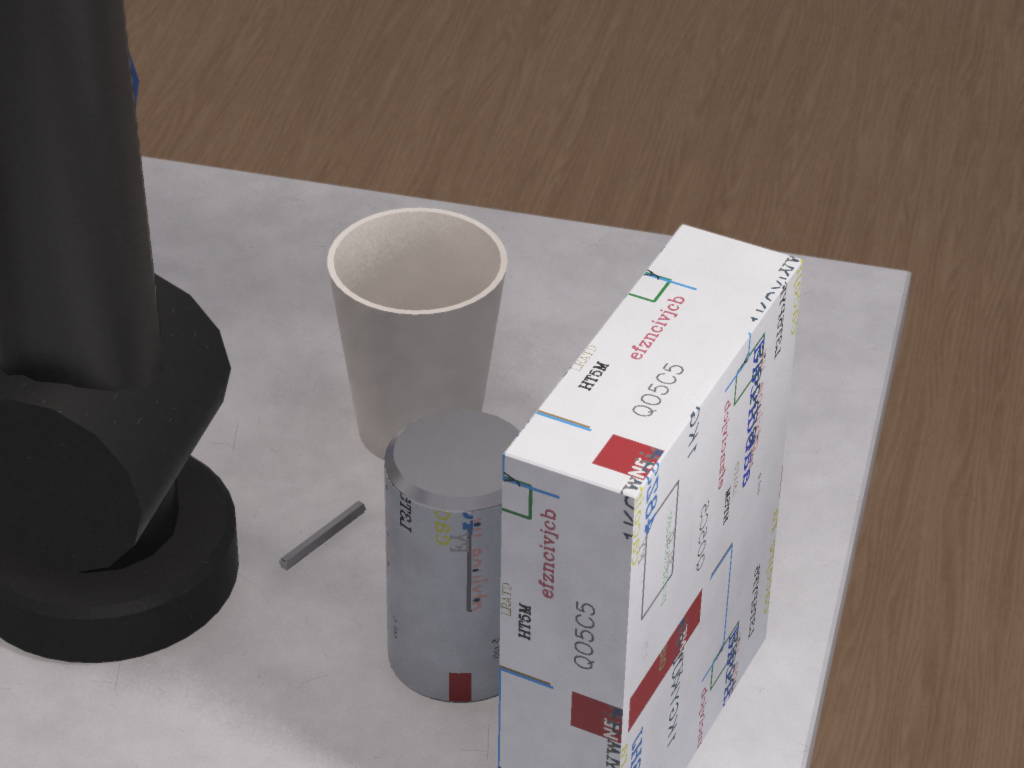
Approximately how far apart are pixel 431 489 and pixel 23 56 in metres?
0.248

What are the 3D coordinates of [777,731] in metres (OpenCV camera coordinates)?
(0.118, 0.154, 1.233)

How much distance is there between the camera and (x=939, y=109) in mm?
2956

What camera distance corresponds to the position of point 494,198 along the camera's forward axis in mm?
2816

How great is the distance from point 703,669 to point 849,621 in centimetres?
117.0

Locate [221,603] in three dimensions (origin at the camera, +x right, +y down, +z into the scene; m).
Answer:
(-0.134, 0.101, 1.282)

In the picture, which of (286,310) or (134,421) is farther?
(286,310)

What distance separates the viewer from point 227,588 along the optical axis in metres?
1.285

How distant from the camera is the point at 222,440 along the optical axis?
1384 millimetres

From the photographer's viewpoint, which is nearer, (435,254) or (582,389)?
(582,389)

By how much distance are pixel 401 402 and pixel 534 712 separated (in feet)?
0.845

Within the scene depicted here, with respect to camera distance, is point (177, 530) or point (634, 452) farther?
point (177, 530)

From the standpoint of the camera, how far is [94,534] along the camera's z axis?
1214 millimetres

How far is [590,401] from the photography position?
3.505 feet

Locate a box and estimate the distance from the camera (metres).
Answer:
(648, 515), 1.048 metres

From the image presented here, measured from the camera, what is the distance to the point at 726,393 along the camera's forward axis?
1.097 meters

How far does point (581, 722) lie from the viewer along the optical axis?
3.644 feet

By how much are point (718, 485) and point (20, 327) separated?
11.89 inches
